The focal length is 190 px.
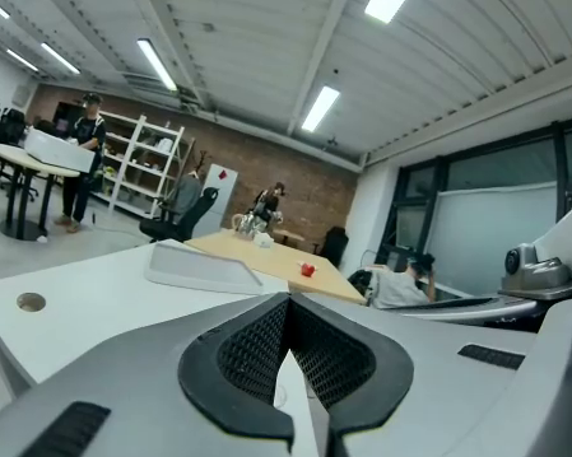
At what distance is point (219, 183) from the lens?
330.1cm

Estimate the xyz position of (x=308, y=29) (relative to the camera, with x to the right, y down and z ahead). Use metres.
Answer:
(0.230, -1.927, 1.289)

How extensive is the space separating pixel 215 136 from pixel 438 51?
4022 mm

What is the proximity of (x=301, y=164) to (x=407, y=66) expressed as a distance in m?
2.85

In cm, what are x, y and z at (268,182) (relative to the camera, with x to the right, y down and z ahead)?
(-38.0, -97.0, 399.6)

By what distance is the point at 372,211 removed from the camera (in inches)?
132.50

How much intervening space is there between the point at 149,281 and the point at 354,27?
7.431 feet

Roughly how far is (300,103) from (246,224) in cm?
206.9

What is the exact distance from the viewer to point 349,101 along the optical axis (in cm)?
228.8

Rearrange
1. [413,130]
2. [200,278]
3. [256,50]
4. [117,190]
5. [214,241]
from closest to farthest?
[200,278], [214,241], [256,50], [413,130], [117,190]

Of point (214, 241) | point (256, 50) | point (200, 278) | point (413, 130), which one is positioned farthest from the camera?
point (413, 130)

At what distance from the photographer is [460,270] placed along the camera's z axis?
1.81m

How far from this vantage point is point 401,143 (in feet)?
8.90

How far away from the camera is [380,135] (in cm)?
291.3

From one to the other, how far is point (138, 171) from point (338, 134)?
4.29m

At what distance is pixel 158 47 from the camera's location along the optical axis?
184.3cm

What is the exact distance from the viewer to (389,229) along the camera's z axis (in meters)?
3.23

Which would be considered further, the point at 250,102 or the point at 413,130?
the point at 250,102

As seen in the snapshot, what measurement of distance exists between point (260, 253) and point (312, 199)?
3075mm

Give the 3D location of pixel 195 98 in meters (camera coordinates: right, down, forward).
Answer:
(-1.891, -2.617, 3.193)

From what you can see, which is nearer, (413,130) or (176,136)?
(413,130)

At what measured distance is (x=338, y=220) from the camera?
429.3 centimetres

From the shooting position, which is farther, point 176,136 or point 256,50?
point 176,136
